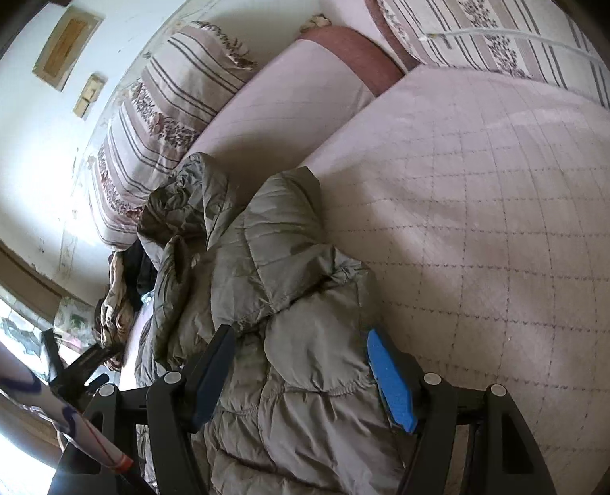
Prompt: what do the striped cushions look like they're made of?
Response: woven fabric

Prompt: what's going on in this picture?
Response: a grey-olive puffer jacket is lying on a pale pink quilted surface with striped cushions behind it, and black gripper fingers reach in from the bottom.

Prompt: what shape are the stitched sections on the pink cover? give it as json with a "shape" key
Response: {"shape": "roughly square"}

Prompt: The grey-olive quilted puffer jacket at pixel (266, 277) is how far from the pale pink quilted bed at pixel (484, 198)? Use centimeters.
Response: 20.1

